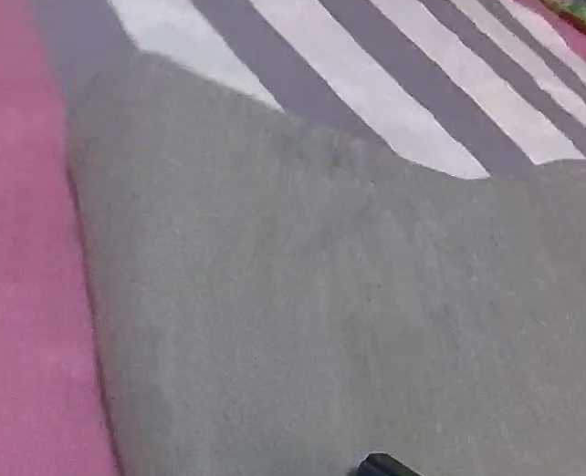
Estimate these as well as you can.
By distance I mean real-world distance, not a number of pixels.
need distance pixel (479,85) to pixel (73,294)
0.337 m.
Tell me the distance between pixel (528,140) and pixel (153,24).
0.231 m.
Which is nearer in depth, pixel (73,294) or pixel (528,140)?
Pixel (73,294).
